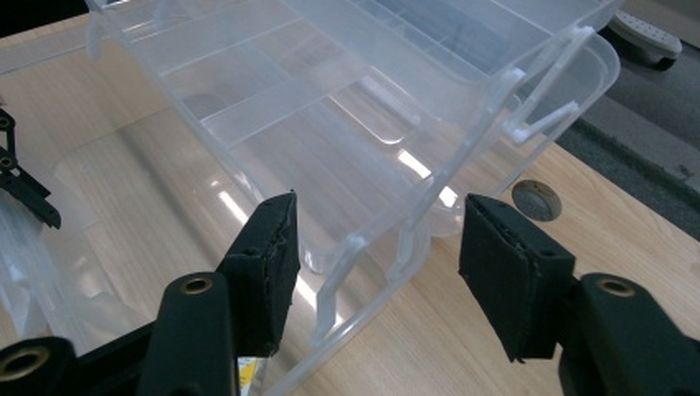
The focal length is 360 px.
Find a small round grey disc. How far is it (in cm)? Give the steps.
Location: (535, 200)
Edges: (511, 188), (560, 212)
Apparent size = √((560 − 511)² + (212 − 188)²) = 55 px
Physical size ≈ 5.1 cm
Depth = focal length × physical size / apparent size = 360 × 5.1 / 55 = 33.4 cm
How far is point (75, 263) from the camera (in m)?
0.286
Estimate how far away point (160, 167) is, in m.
0.343
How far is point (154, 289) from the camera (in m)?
0.279
